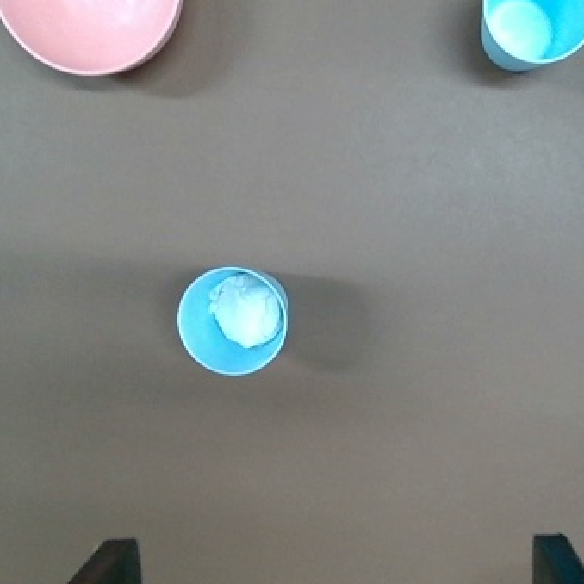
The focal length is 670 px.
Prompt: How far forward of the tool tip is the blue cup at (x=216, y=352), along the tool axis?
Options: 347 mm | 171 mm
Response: 347 mm

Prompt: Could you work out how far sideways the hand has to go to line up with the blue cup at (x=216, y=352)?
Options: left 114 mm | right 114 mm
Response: left 114 mm

